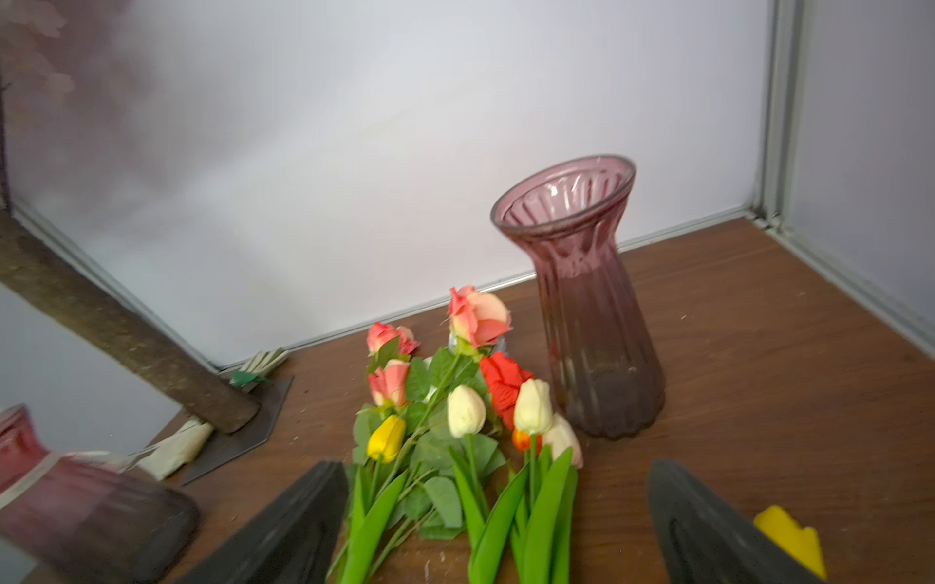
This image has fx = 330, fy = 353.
Q1. If this photo were mirrored by mistake, on which side of the plain vase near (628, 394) would the rose near (478, 313) appear, right or left?
A1. Right.

Q2. Which half of a mirrored copy of this photo contains the plain vase, right or left?
A2. Left.

